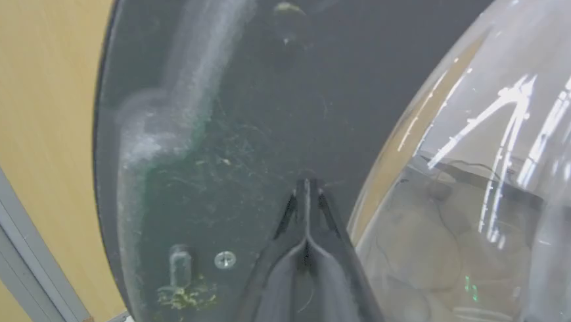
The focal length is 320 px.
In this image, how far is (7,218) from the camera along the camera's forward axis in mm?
354

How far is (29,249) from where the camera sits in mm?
382

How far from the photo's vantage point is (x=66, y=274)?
42.2cm

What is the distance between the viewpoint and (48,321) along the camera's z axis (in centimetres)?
44.0

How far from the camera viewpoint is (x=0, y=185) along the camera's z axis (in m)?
0.336

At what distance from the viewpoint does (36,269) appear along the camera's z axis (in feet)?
1.305

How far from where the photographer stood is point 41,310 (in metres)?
0.426

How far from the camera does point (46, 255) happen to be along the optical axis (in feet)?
1.301
